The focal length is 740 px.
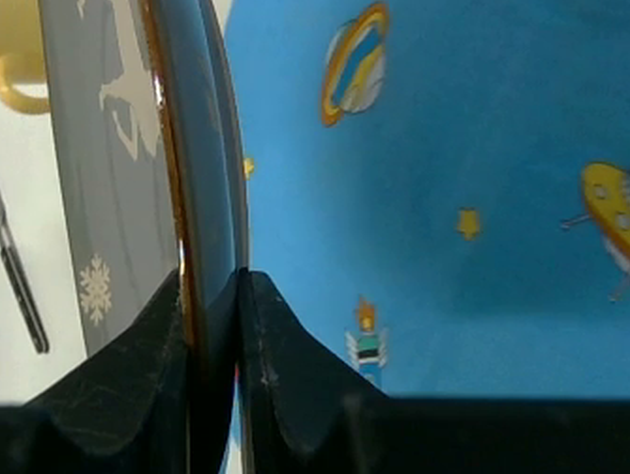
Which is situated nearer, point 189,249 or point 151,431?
point 151,431

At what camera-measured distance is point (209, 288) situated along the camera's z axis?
0.119m

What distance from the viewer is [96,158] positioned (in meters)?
0.202

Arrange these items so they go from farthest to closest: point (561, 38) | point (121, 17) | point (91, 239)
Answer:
point (561, 38) > point (91, 239) > point (121, 17)

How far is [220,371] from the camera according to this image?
122 millimetres

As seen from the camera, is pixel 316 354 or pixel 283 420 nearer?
pixel 283 420

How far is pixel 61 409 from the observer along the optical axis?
76 mm

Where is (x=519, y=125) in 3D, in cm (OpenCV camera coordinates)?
(7.0, -3.9, 26.4)

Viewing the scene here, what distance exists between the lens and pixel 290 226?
0.363 m

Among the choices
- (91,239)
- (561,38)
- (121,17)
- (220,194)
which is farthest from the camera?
(561,38)

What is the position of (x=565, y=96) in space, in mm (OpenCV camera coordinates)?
(81, -46, 250)

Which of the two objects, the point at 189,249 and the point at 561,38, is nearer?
the point at 189,249

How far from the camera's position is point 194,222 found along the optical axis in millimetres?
117

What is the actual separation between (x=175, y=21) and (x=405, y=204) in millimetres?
200

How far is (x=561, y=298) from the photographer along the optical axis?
26.0 centimetres

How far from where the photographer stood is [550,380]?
0.873 ft

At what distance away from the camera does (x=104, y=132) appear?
0.194m

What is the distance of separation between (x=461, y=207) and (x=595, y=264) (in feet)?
0.177

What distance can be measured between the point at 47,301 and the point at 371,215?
1.277 ft

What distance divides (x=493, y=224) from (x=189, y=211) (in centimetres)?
18.1

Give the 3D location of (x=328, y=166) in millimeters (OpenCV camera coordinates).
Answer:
(5, -32, 340)

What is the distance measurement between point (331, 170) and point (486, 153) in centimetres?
8.2

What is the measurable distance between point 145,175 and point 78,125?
4.6 centimetres
